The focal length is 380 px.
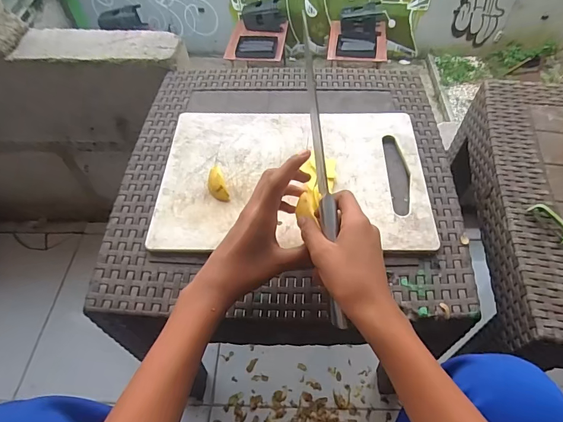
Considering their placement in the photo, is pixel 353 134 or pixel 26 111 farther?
pixel 26 111

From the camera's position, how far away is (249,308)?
1.383 ft

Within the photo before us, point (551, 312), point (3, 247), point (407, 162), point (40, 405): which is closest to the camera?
point (40, 405)

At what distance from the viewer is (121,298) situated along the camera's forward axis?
0.43 metres

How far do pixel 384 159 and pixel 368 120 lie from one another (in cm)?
8.1

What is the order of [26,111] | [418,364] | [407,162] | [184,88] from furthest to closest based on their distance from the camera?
[26,111] → [184,88] → [407,162] → [418,364]

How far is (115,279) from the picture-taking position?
447 millimetres

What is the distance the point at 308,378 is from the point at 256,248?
0.54m

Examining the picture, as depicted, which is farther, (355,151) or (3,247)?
(3,247)

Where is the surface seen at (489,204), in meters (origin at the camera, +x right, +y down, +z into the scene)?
(0.295, -0.010, 0.530)

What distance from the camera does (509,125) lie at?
0.57 m

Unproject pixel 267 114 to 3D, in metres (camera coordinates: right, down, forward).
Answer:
(-0.021, -0.146, 0.582)

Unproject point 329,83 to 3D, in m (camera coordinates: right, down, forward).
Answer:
(0.082, -0.215, 0.644)

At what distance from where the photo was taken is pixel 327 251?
35.8 centimetres

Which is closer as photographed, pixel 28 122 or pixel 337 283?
pixel 337 283

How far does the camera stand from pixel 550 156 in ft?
1.76

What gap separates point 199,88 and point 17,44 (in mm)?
326

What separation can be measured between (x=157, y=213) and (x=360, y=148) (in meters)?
0.29

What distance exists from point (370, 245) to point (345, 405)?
1.780 ft

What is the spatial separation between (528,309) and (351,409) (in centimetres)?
46.5

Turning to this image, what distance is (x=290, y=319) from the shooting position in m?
0.42

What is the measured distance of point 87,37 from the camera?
70.9 centimetres

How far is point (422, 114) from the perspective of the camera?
58.9cm
